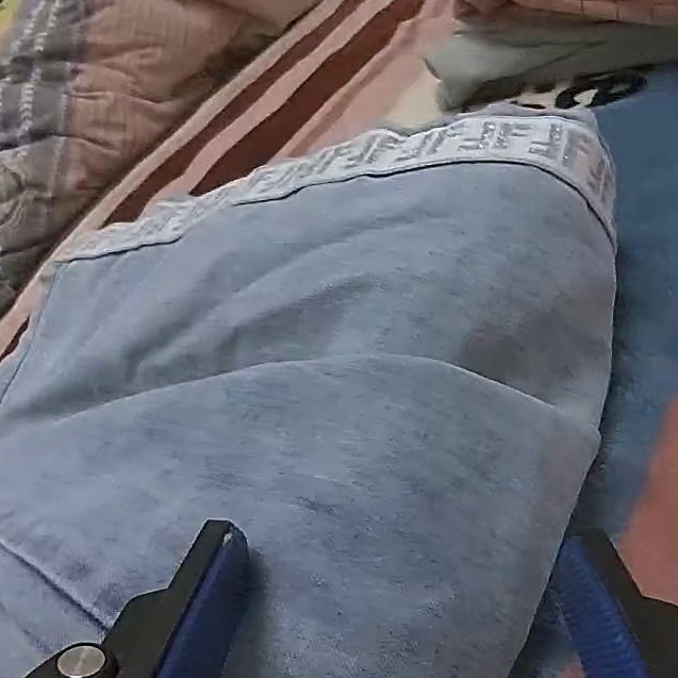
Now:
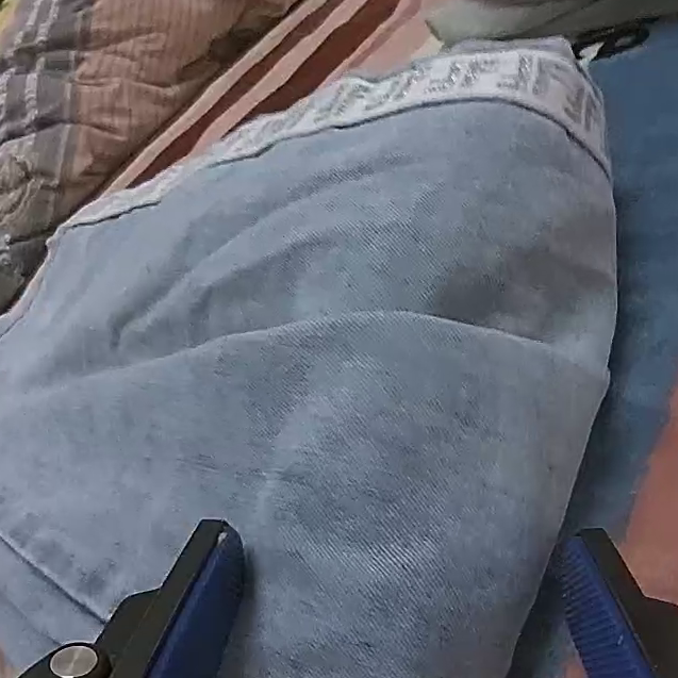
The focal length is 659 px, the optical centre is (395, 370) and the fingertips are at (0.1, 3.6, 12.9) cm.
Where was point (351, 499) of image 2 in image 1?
[380, 536]
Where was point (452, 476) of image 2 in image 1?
[469, 524]
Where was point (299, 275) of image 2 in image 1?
[336, 316]
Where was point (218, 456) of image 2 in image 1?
[241, 474]
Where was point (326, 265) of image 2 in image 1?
[363, 308]
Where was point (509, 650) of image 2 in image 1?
out of view
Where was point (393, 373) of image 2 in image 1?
[424, 417]
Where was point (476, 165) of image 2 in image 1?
[510, 228]
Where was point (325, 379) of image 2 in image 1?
[358, 413]
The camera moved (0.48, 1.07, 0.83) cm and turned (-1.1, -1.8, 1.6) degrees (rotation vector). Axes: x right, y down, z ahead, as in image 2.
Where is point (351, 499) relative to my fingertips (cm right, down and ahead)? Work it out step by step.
In image 1: (380, 536)
Lens distortion: too large to triangulate
Depth ≈ 11.3 cm
Right of the camera = (x - centre x) × depth / focal length = (351 - 395) × 11.3 / 659 = -0.8 cm
Down from the camera = (y - centre y) × depth / focal length = (499 - 370) × 11.3 / 659 = 2.2 cm
From the fingertips = (right, down, depth) - fingertips = (-0.8, 2.2, 11.3) - (0.1, 3.6, 12.9) = (-0.9, -1.4, -1.6) cm
Between the fingers? maybe
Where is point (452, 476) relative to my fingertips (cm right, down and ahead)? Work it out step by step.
In image 1: (469, 524)
Lens distortion: too large to triangulate
Depth ≈ 11.7 cm
Right of the camera = (x - centre x) × depth / focal length = (452 - 395) × 11.7 / 659 = 1.0 cm
Down from the camera = (y - centre y) × depth / focal length = (476 - 370) × 11.7 / 659 = 1.9 cm
From the fingertips = (right, down, depth) - fingertips = (1.0, 1.9, 11.7) - (0.1, 3.6, 12.9) = (0.9, -1.7, -1.2) cm
Between the fingers? no
